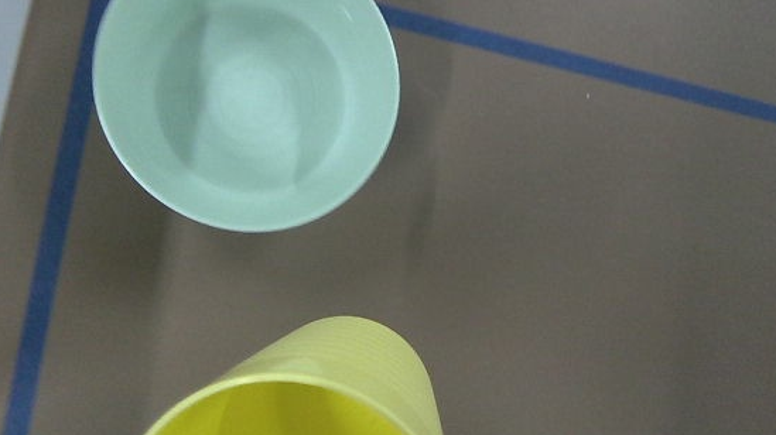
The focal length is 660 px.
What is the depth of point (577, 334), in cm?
33.9
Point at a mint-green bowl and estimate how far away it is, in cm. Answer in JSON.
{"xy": [246, 65], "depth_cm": 30.6}
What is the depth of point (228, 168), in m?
0.301
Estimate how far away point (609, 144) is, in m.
0.351
